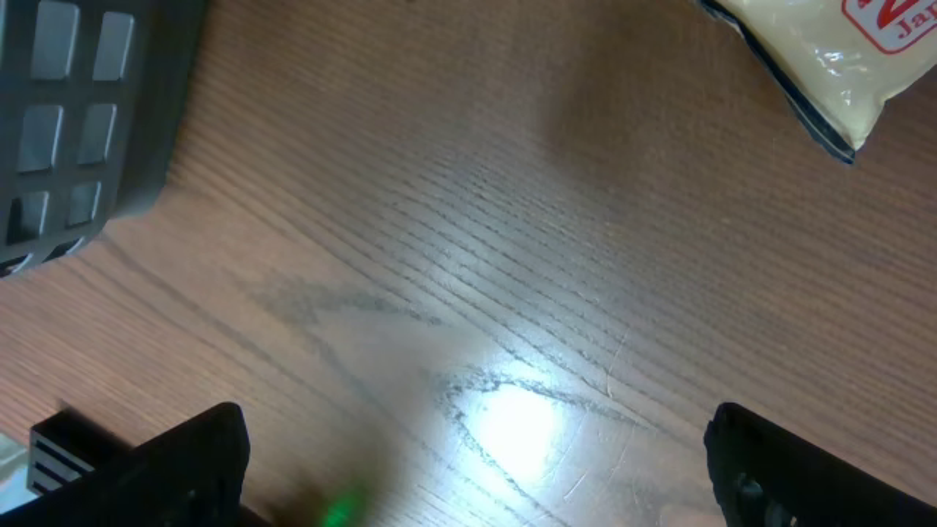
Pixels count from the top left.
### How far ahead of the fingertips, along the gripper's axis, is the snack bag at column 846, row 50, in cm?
About 7.2 cm

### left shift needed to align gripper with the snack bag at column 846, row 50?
No

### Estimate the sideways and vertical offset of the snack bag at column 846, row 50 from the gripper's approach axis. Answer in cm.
Right by 10.4 cm, up by 6.8 cm

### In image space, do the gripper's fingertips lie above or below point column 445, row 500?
Above

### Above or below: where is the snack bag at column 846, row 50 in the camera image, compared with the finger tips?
Above

